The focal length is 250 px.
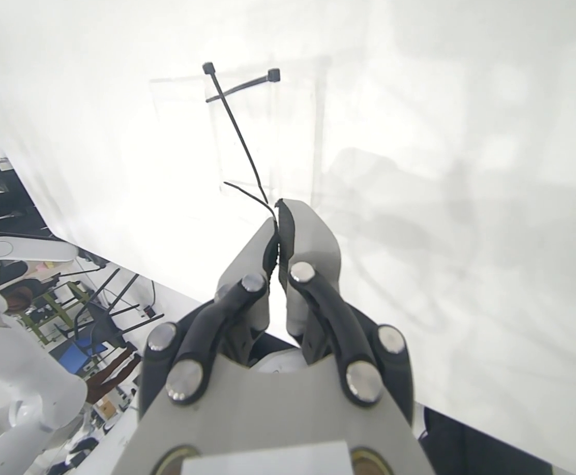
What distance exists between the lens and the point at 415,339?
0.587 ft

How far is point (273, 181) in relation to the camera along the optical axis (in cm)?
17.4

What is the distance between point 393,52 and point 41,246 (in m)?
2.093

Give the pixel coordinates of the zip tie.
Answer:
(239, 135)

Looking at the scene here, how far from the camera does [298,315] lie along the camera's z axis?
8.4 centimetres

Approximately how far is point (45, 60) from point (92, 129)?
0.287 feet

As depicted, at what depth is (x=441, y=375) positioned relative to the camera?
0.183 metres

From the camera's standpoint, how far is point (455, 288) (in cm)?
14.6

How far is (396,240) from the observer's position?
15.0 centimetres

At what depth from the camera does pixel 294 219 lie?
0.099m

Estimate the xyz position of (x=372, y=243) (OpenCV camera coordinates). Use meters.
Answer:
(0.058, 0.003, 0.159)

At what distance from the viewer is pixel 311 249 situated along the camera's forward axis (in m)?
0.088

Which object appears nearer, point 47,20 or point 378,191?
point 378,191

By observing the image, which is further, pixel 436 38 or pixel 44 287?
pixel 44 287

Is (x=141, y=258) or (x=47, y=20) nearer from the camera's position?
(x=47, y=20)

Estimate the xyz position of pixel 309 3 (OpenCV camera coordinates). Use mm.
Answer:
(11, -121, 110)

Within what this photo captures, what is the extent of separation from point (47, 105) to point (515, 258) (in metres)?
0.510

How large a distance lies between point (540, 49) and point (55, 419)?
3.014ft
